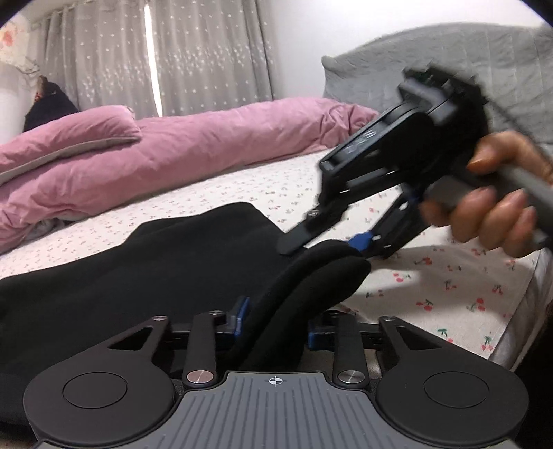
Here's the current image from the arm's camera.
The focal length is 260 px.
<question>So how far away from us is the spot at (x=376, y=68) in this picture?</question>
<answer>About 1.241 metres.</answer>
<question>So how far away from us is the spot at (x=63, y=308) in this picture?</question>
<answer>About 0.167 metres.</answer>
<question>So how far away from us is the spot at (x=154, y=81) in this picture?</question>
<answer>About 1.876 metres.</answer>
<question>So how far away from us is the spot at (x=380, y=73) in this picture?</question>
<answer>About 1.221 metres.</answer>
<question>So how far away from us is the spot at (x=399, y=314) in this picture?</question>
<answer>About 0.151 metres.</answer>
<question>So how far away from us is the spot at (x=99, y=249) in this picture?</question>
<answer>About 0.344 metres.</answer>
<question>From the spot at (x=154, y=81), how far is the spot at (x=99, y=249)?</question>
<answer>About 2.287 metres.</answer>
